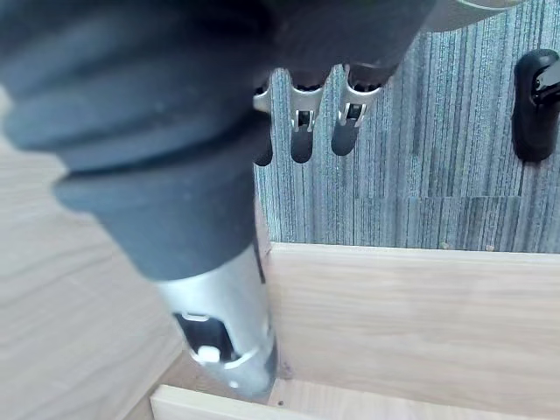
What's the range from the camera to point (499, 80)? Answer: 18.4 inches
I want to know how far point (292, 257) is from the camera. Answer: 23.6 inches
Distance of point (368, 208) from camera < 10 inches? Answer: nope
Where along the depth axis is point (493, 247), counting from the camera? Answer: 21.1 inches
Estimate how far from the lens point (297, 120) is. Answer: 5.8 inches
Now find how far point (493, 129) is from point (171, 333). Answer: 25.1 inches
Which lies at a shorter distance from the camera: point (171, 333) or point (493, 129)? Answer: point (171, 333)
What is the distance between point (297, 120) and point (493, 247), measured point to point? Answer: 23.6 inches
